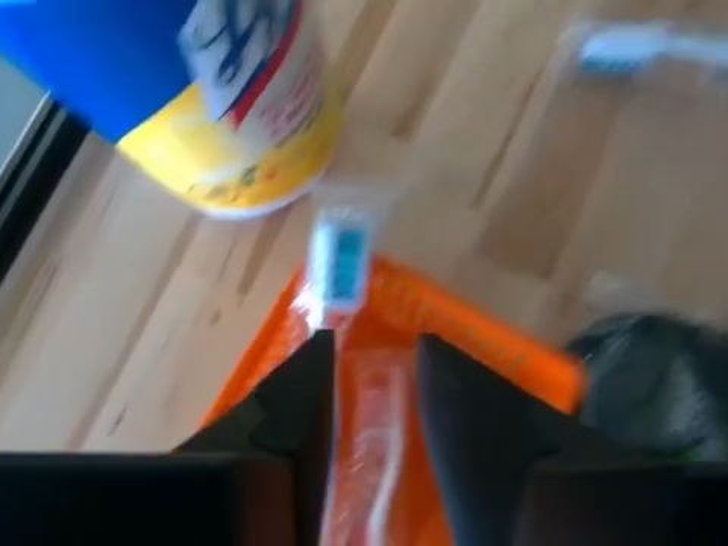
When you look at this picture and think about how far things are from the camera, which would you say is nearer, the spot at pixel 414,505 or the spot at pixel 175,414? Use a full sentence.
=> Out of the spot at pixel 414,505 and the spot at pixel 175,414, closest to the camera is the spot at pixel 414,505.
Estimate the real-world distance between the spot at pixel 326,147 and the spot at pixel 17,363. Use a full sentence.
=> In the real scene, the spot at pixel 326,147 and the spot at pixel 17,363 are separated by 206 mm, point to point.
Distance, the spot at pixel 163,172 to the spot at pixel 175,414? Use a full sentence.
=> A straight line from the spot at pixel 163,172 to the spot at pixel 175,414 would be 121 mm long.
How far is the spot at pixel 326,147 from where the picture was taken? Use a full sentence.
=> The spot at pixel 326,147 appears at a camera distance of 238 mm.
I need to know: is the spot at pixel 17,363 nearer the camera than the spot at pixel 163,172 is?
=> No
